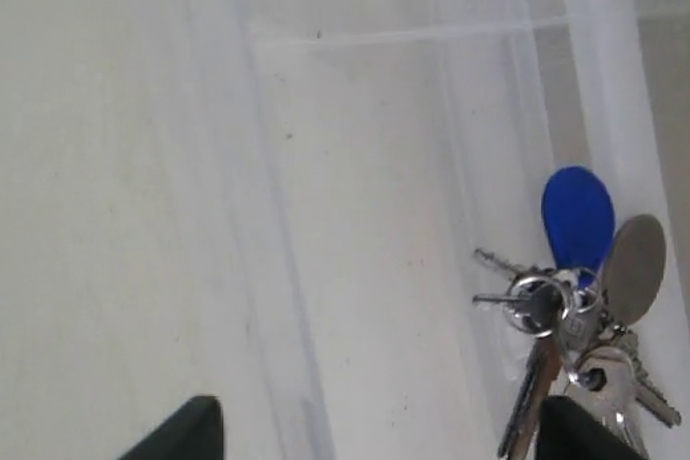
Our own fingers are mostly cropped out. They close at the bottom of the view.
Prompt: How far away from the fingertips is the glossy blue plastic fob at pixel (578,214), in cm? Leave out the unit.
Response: 13

